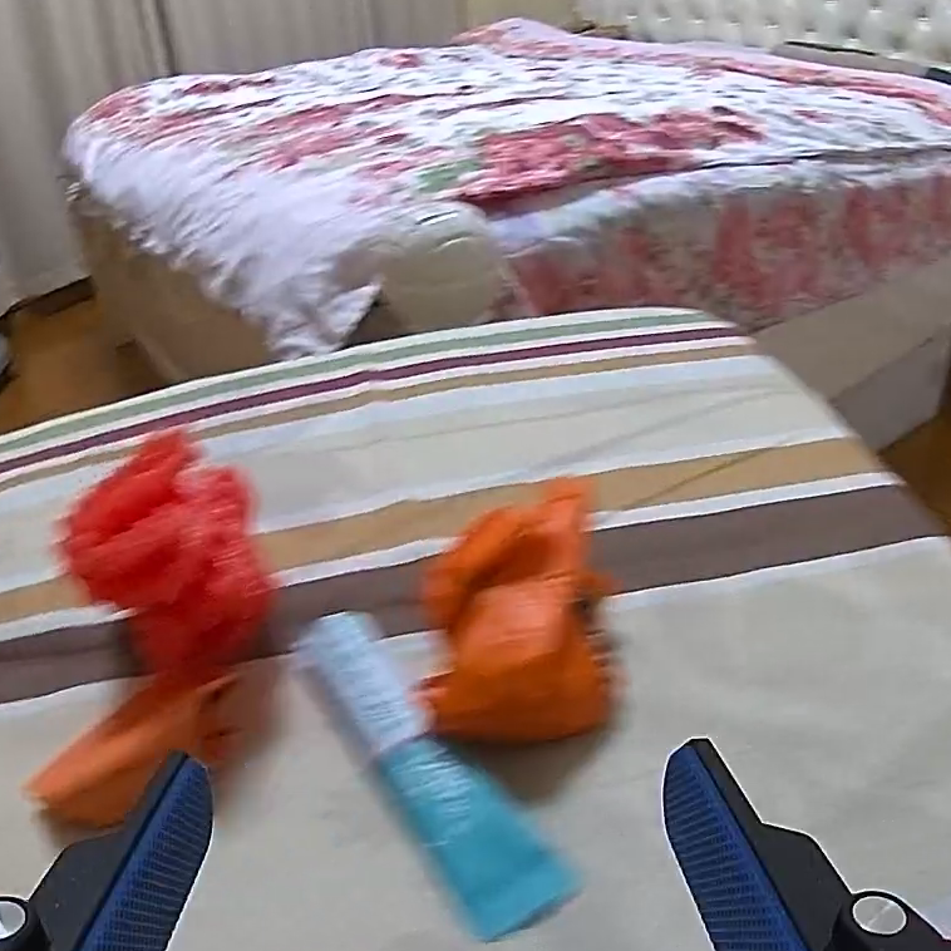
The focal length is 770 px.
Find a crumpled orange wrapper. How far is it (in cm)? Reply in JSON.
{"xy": [527, 629], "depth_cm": 16.9}
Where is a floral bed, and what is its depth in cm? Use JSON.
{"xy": [552, 152], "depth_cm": 65.3}
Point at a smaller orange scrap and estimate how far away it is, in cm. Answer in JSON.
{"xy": [113, 754], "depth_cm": 16.9}
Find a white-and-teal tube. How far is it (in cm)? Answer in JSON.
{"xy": [483, 836], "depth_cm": 16.0}
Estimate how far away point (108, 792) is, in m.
0.167
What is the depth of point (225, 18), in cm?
219.6
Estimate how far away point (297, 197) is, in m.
0.638
